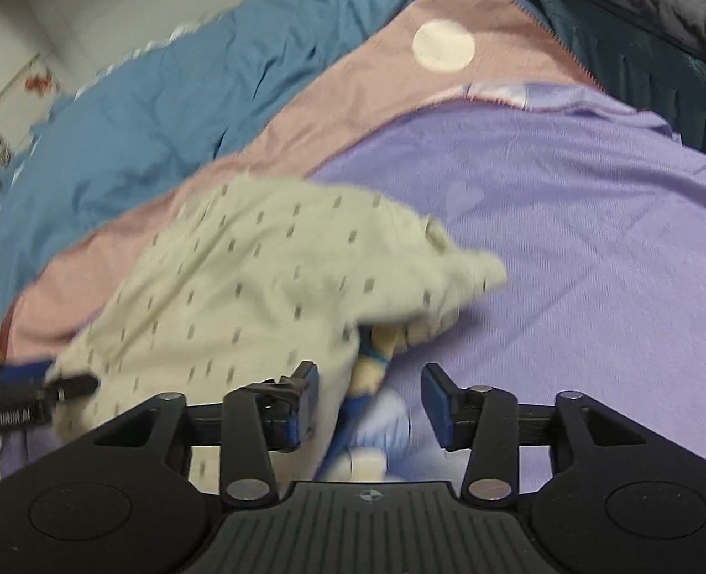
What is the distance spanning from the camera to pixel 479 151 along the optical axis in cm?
33.3

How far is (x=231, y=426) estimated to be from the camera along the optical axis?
7.8 centimetres

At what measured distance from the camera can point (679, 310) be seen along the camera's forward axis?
0.211 m

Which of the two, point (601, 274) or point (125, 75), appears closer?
point (601, 274)

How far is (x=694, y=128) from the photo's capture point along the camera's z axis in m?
0.586

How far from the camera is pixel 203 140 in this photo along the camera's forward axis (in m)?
0.449

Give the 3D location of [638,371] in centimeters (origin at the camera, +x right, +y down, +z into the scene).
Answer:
(17.4, 5.4, 20.5)

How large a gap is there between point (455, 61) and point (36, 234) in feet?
1.760

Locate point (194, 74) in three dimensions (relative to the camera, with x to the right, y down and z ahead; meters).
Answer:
(-0.232, -0.300, 0.505)

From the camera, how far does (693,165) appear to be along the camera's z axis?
0.244m

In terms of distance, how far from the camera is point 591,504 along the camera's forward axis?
49 millimetres

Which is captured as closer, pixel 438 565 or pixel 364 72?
pixel 438 565

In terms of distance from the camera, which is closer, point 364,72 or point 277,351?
point 277,351

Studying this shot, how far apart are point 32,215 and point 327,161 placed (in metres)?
0.376

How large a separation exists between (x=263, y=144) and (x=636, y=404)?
0.420 metres

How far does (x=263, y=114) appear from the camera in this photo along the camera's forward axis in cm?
44.8

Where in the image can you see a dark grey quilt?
[705,17]

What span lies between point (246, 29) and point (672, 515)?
68.5cm
